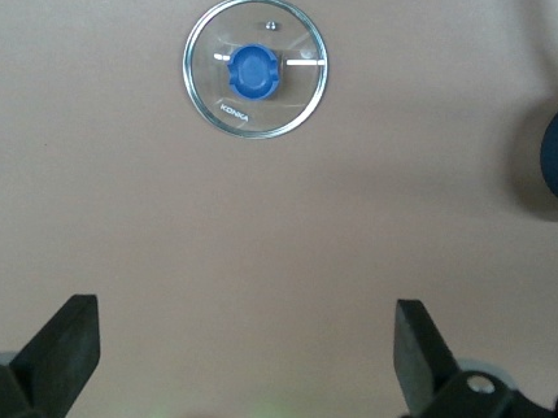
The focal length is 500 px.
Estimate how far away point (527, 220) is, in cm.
65.4
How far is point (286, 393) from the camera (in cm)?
70.3
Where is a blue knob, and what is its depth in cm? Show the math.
Position in the image: (253, 64)
Endpoints: (253, 44), (253, 99)
Size in pixels = 99 − 44 = 55 px
True size ≈ 6.0 cm
Distance from the camera = focal length × true size ÷ size in pixels = 500 × 6.0 ÷ 55 = 54.5 cm
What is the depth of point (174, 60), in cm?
60.8
